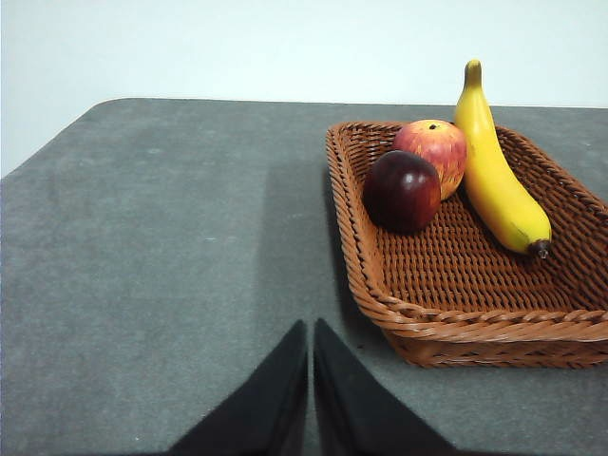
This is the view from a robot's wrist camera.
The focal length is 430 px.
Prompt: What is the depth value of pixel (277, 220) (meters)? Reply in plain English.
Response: In camera coordinates, pixel (277, 220) has a depth of 0.390 m.

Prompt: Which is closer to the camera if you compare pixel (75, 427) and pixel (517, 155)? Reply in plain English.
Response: Out of pixel (75, 427) and pixel (517, 155), closest to the camera is pixel (75, 427).

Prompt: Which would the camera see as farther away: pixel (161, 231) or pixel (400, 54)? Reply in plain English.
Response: For pixel (161, 231) versus pixel (400, 54), the deeper object is pixel (400, 54).

